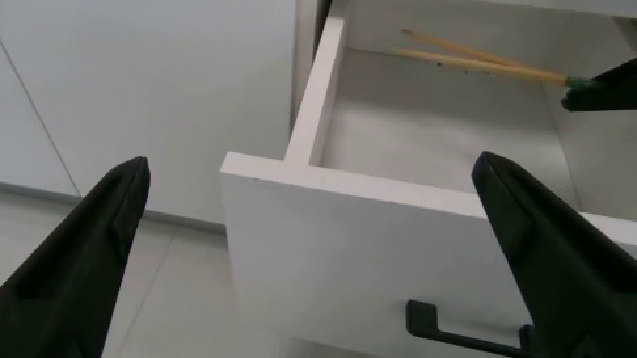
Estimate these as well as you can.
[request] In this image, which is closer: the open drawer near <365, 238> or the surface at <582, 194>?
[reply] The open drawer near <365, 238>
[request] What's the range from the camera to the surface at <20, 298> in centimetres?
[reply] Around 7 centimeters
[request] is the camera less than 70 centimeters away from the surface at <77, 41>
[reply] Yes
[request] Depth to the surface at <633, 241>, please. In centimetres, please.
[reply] Around 24 centimeters
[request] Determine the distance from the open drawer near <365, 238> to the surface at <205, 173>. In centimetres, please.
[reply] Around 43 centimeters
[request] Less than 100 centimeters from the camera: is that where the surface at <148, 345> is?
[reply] Yes
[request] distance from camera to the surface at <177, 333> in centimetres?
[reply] Around 70 centimeters
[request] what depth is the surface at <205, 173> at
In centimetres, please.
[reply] Around 65 centimeters
